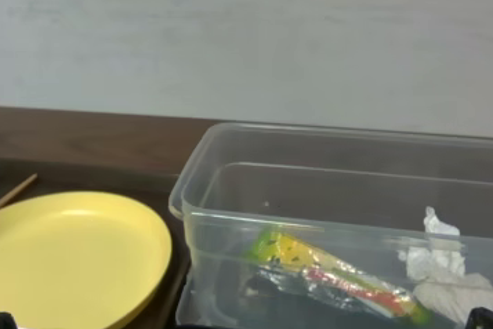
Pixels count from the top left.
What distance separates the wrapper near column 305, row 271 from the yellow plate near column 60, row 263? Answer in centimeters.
20.2 cm.
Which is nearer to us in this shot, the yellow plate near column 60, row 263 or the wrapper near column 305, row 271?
The wrapper.
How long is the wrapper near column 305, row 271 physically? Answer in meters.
0.111 m.
